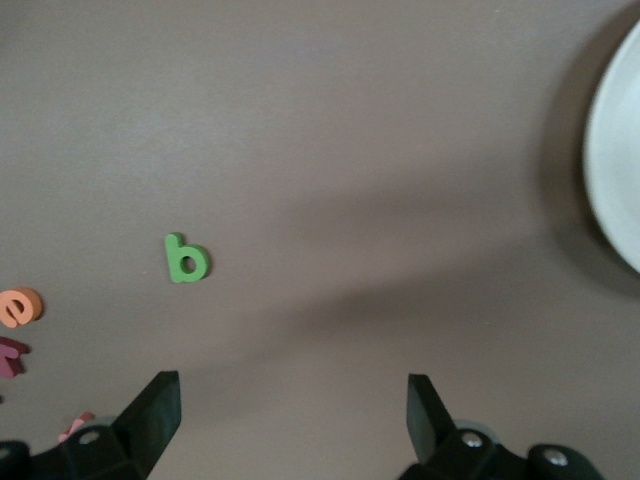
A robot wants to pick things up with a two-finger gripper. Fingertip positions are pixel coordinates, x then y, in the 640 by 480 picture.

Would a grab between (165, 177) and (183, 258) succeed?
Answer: No

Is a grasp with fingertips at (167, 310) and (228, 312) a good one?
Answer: No

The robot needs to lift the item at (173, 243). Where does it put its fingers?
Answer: [[154, 258], [223, 251]]

